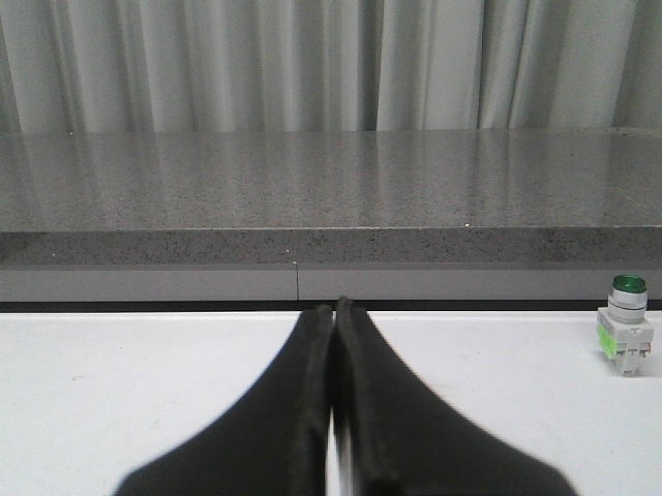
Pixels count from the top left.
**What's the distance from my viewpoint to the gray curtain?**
Approx. 111.9 centimetres.

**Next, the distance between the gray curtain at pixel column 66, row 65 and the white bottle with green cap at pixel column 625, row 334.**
Approx. 116.4 centimetres.

